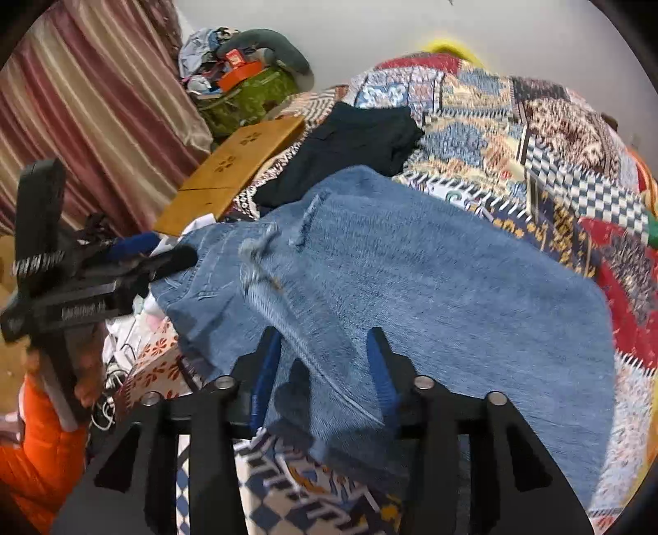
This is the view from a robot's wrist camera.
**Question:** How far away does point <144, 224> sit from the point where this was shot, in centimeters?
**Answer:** 126.8cm.

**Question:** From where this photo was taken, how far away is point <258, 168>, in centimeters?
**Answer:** 60.8cm.

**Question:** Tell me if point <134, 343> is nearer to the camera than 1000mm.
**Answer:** Yes.

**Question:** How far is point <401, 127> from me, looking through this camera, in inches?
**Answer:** 12.6in.

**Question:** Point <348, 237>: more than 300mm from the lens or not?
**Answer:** No.

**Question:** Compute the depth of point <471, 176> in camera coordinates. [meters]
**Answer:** 0.215m.

